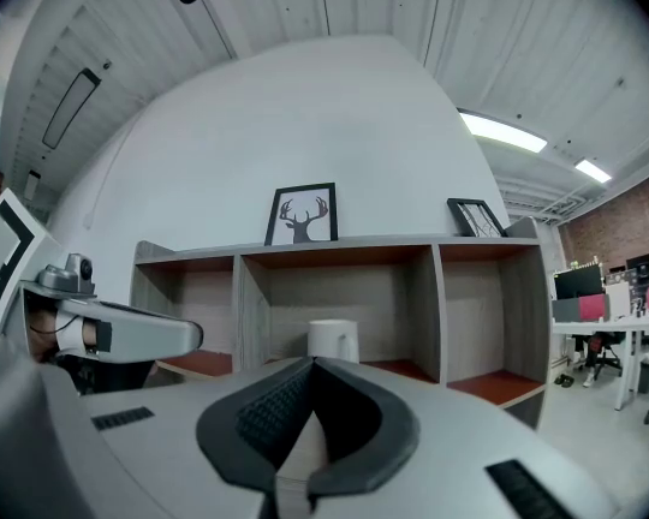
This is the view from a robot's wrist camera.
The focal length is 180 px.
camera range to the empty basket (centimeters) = Not in this picture.
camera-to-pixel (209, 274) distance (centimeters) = 41.5
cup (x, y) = (331, 338)
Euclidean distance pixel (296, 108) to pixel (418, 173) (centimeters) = 47.3
